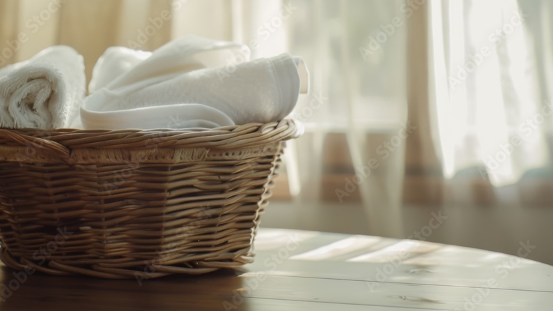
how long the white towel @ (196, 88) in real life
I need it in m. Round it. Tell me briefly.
The longest visible dimension of the white towel @ (196, 88) is 0.27 metres.

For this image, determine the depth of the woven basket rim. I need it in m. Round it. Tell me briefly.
The woven basket rim appears at a camera distance of 1.03 metres.

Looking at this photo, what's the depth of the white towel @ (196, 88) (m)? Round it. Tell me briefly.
Looking through the camera, the white towel @ (196, 88) is about 1.16 metres away.

